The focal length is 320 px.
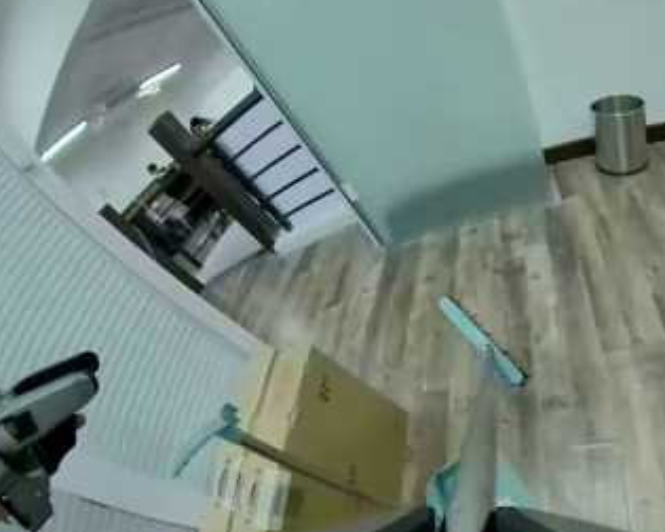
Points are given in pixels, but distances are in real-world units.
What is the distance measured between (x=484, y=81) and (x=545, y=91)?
45.0cm

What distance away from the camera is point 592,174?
1.146 m

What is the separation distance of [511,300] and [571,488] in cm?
65.2

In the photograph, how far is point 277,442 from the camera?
23.87 inches

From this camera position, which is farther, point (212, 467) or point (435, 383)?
point (435, 383)

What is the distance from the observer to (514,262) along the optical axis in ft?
3.532

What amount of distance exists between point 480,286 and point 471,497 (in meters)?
1.139

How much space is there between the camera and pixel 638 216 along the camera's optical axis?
0.839 metres

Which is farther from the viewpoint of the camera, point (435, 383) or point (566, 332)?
point (435, 383)

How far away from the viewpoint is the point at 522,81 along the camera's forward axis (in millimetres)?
948

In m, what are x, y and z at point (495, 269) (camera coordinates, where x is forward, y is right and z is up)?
(1.119, 0.604, 0.010)

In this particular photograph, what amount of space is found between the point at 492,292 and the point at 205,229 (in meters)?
4.164

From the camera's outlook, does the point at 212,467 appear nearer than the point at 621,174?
Yes

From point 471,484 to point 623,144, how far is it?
1.548 meters

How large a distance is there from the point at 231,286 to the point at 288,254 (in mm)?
757

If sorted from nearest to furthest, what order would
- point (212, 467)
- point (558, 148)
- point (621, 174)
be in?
point (212, 467) → point (621, 174) → point (558, 148)

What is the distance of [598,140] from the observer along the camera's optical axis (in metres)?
1.078

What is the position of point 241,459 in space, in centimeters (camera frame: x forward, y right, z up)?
(65.0, -22.7, -39.9)

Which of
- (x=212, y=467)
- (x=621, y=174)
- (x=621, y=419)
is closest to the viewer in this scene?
(x=621, y=419)

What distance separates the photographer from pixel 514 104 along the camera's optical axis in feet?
3.315

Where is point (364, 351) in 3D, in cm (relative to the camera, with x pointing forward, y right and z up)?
(128.3, 11.7, -34.2)

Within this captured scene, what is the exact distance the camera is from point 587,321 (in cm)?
72.1

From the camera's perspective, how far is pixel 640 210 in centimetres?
85.0
